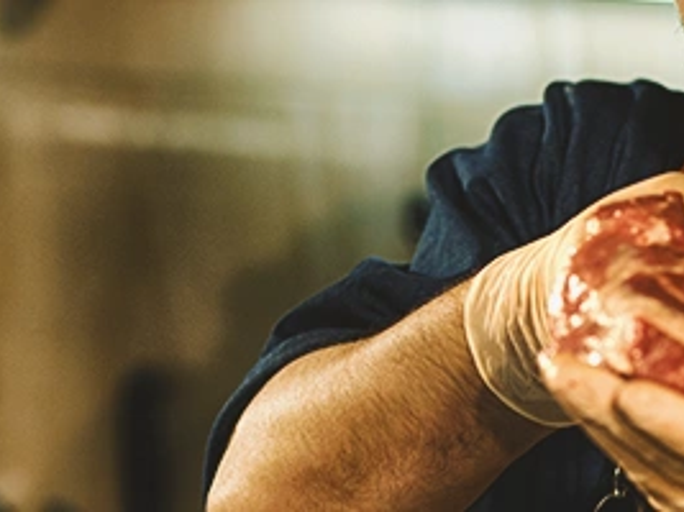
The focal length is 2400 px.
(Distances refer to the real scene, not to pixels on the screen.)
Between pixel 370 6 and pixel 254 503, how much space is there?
30.8 inches

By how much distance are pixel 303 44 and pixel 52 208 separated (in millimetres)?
268

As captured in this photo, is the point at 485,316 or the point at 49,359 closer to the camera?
the point at 485,316

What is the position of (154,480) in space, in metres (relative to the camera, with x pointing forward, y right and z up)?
(2.02, -0.16, -0.19)

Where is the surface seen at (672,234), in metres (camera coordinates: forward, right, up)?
(0.90, 0.12, 0.01)

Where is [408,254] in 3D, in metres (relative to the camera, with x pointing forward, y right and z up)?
(1.92, 0.05, 0.00)

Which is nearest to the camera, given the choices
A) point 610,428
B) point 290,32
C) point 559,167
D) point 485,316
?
point 610,428

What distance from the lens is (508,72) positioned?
1.87 meters

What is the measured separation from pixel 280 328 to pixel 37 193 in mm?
763

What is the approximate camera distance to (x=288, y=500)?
1.19 metres

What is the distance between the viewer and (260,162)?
6.42 feet

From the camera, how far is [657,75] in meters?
1.82

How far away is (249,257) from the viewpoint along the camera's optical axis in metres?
1.97

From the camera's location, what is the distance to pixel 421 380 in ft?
3.66

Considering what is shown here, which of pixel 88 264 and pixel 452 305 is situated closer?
pixel 452 305

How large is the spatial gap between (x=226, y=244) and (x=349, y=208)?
113 mm

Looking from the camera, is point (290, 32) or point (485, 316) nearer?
point (485, 316)

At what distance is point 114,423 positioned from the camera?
2048mm

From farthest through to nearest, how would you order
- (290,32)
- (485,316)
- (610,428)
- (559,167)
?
(290,32) → (559,167) → (485,316) → (610,428)

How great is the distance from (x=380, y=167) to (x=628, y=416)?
3.64ft

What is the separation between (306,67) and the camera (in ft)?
6.34

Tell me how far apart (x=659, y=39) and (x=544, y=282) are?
3.03ft

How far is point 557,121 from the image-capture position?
1.33 metres
